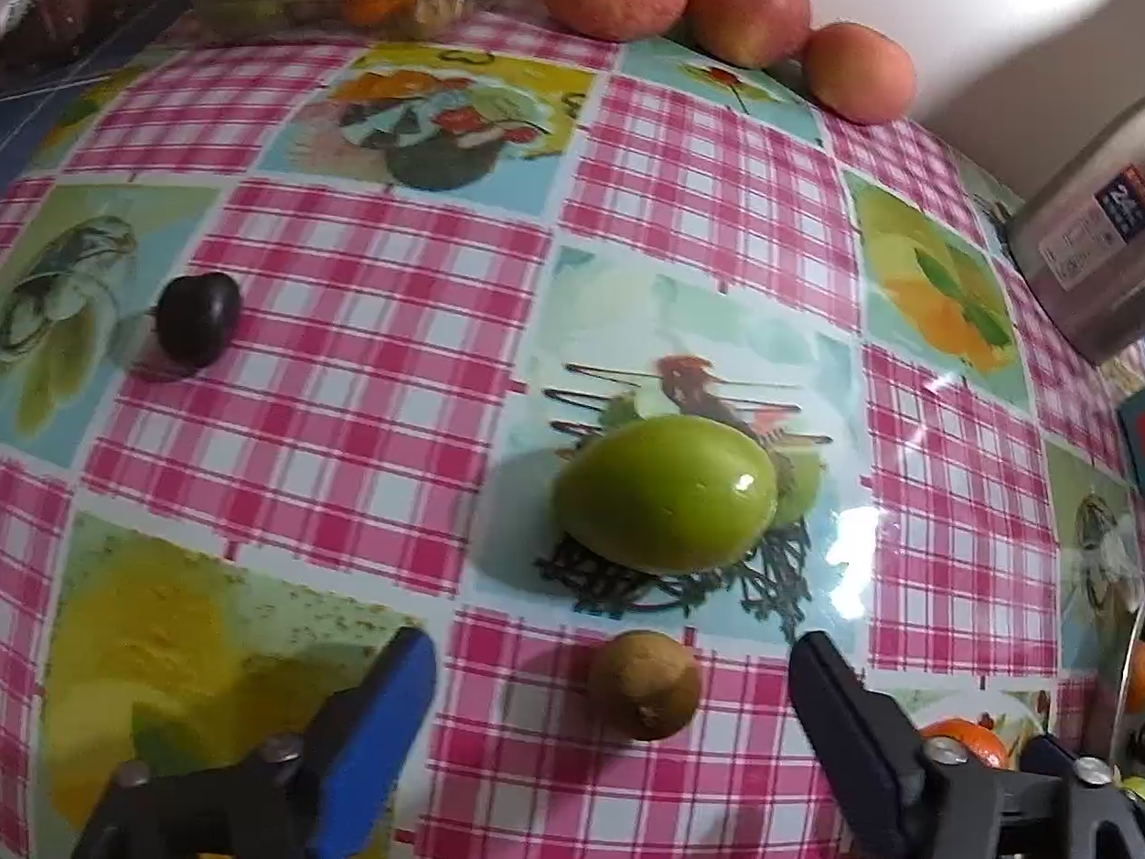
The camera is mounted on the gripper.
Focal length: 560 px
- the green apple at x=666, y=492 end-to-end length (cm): 5.3
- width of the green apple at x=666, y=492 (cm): 3.6
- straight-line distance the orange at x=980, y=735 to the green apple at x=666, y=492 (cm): 11.9
